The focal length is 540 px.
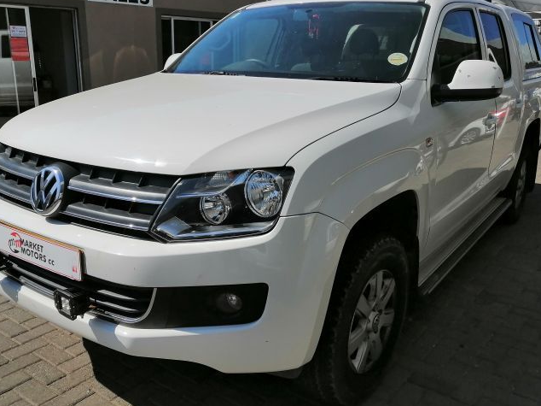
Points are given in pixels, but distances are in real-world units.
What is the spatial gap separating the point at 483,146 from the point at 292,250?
7.48 feet

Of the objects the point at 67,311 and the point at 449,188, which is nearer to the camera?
the point at 67,311

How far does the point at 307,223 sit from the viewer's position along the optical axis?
1.94 m

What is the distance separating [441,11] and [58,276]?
2505 millimetres

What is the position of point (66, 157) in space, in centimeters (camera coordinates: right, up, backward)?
(-83, 18, -222)

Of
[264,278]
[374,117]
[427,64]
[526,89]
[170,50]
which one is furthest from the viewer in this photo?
[170,50]

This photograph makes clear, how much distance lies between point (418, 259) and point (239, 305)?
1280mm

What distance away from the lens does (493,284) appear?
399 centimetres

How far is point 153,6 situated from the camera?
9.18 m

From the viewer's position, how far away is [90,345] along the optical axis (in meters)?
3.05

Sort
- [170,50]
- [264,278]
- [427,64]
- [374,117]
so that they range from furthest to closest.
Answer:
[170,50], [427,64], [374,117], [264,278]

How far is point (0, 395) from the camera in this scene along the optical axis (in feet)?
8.57

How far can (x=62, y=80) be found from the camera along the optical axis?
9037 mm

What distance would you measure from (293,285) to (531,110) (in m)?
3.99

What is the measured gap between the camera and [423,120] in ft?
8.87

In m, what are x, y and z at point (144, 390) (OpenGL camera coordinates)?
(-0.62, -0.92, -2.68)

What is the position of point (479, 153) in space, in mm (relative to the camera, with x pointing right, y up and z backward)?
(1394, 329, -3600)

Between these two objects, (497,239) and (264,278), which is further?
(497,239)

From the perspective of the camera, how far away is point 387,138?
2388 mm

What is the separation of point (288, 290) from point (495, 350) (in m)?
1.79

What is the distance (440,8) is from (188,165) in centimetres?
202

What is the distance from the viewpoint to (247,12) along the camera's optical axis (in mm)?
3941

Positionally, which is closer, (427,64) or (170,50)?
(427,64)
